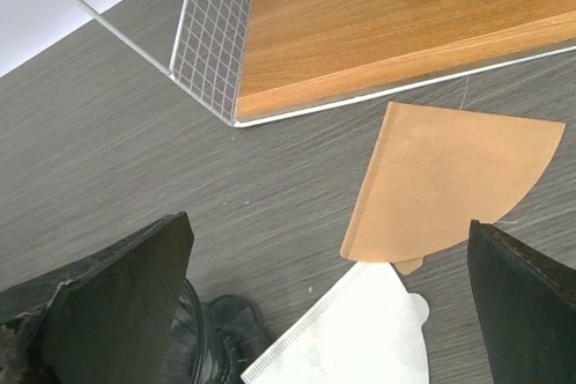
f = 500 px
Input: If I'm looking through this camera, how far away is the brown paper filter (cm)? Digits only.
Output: 31.4
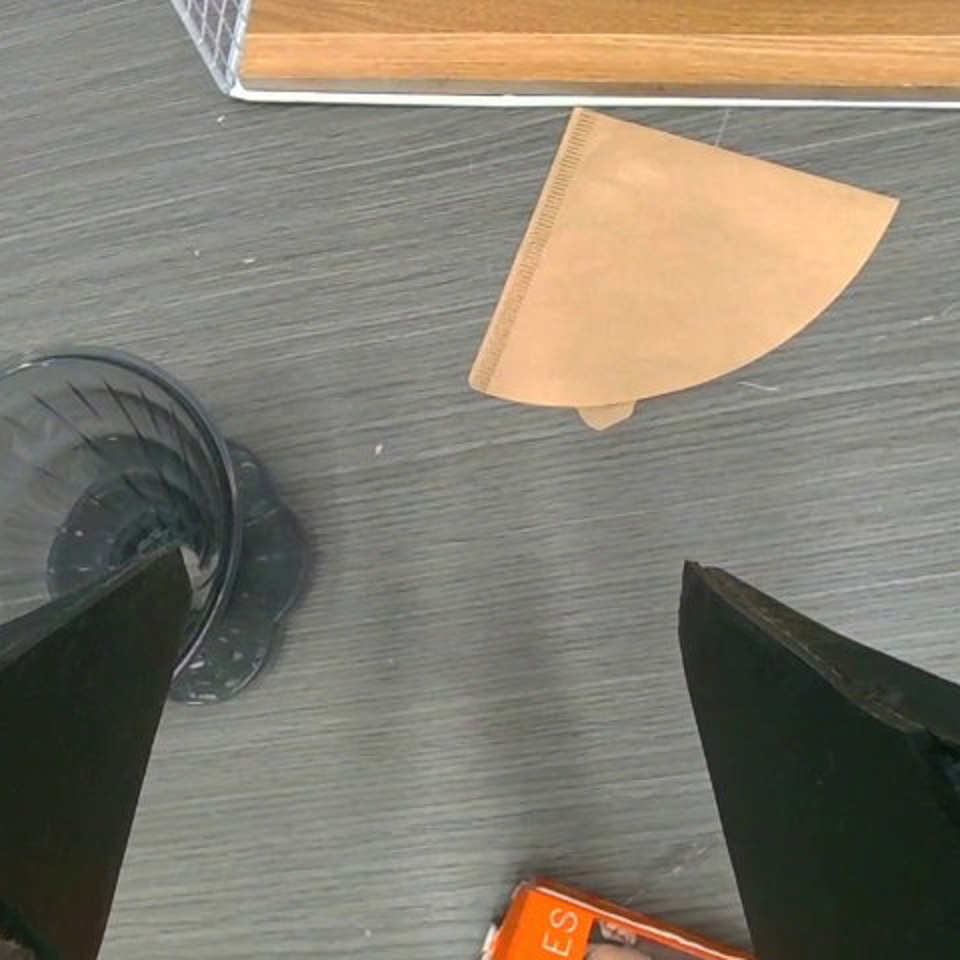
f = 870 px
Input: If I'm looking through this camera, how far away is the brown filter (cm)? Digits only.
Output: 30.2
